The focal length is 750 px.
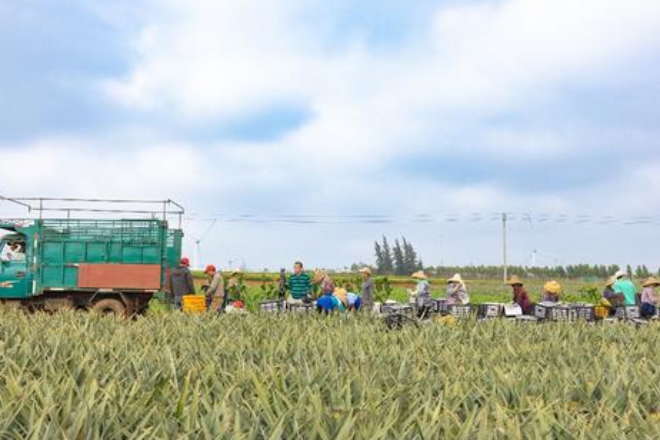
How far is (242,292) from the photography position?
89.1 ft

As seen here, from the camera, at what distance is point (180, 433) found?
10.5 ft

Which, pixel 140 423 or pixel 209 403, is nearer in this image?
pixel 140 423

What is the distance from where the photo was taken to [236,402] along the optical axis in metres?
3.61

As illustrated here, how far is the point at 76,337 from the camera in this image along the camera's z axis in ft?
21.8

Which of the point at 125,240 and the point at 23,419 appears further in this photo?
the point at 125,240

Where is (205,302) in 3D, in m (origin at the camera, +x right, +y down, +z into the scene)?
(-2.90, 1.90, 17.29)

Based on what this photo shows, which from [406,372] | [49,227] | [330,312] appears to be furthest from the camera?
[49,227]

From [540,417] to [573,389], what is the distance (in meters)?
1.56

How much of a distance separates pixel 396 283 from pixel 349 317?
51151mm

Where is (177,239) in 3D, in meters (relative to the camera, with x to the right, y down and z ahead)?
(-4.19, 0.53, 20.60)

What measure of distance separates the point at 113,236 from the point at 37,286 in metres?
2.34

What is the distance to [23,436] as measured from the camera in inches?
126

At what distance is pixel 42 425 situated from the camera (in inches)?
120

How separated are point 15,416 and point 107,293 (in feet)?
55.9

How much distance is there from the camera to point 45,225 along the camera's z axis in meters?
19.7

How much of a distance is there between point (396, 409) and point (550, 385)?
1.56 m

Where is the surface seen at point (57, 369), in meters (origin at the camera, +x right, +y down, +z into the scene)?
(-1.94, 1.06, 5.24)

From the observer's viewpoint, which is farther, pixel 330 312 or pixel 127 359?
pixel 330 312

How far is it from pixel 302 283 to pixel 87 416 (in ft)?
48.9

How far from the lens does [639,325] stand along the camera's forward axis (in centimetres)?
1092

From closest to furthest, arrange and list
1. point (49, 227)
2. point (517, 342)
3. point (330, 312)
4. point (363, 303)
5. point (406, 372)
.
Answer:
1. point (406, 372)
2. point (517, 342)
3. point (330, 312)
4. point (363, 303)
5. point (49, 227)

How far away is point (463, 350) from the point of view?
647 cm
